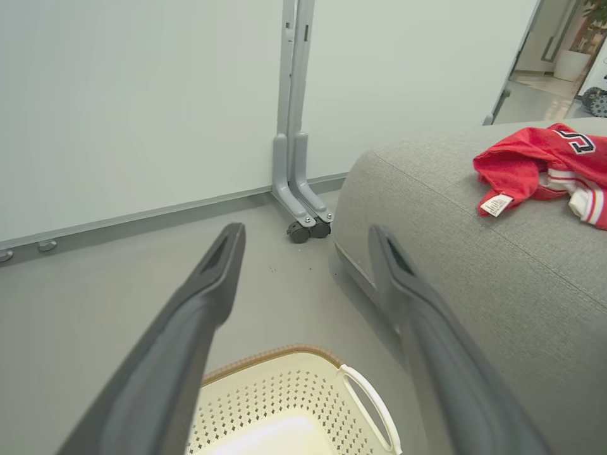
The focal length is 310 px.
| the point at x=335, y=371 z distance from camera | 42.4 cm. |
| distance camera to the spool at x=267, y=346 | No spool in view. |
| the point at x=377, y=220 camera distance | 53.4 cm. |
